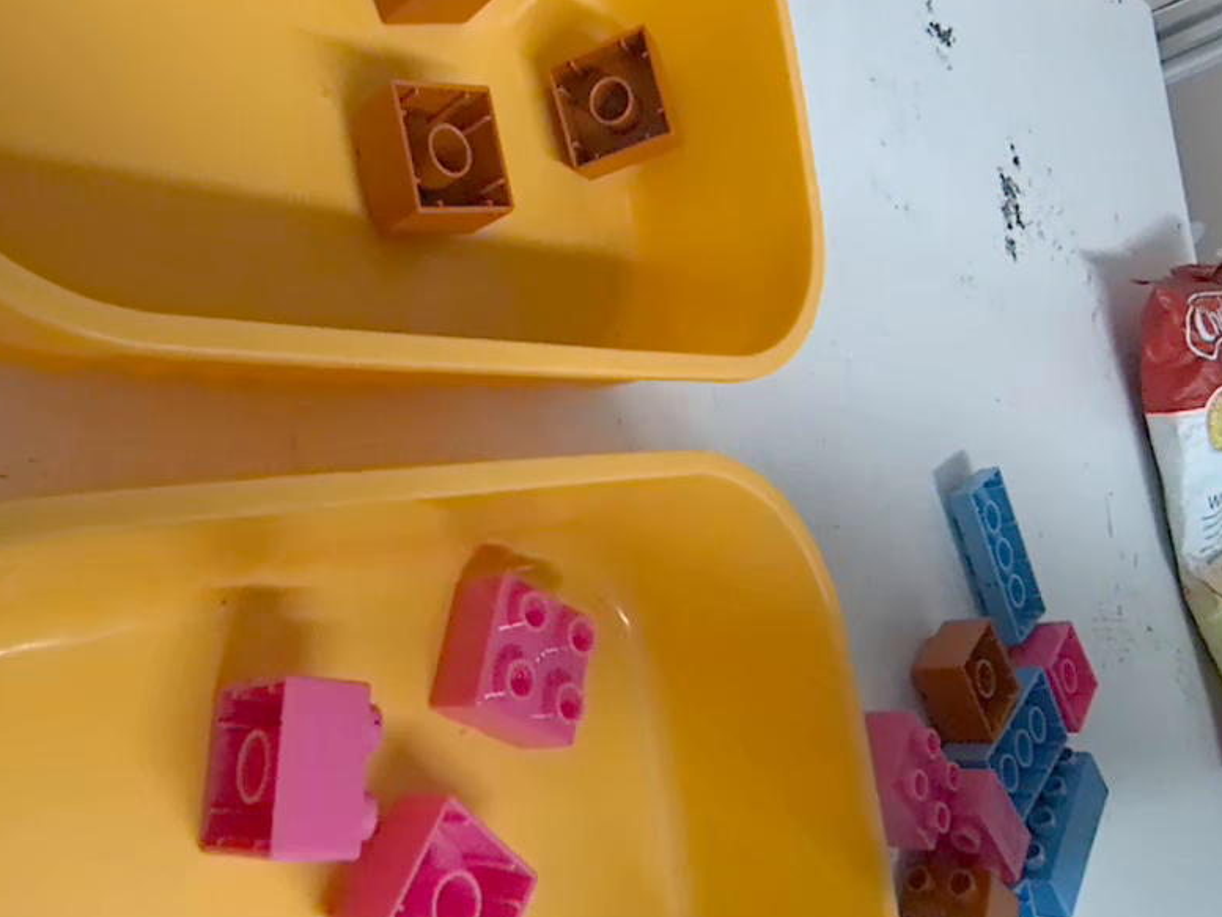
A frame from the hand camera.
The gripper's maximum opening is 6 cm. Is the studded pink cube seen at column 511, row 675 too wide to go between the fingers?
no
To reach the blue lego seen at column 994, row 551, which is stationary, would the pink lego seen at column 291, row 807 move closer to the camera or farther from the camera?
farther
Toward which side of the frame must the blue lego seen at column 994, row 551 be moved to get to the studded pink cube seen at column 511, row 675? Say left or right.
left
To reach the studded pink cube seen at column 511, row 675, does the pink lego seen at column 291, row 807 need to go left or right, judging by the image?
right
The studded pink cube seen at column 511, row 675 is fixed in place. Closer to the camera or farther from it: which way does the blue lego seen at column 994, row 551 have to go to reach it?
closer
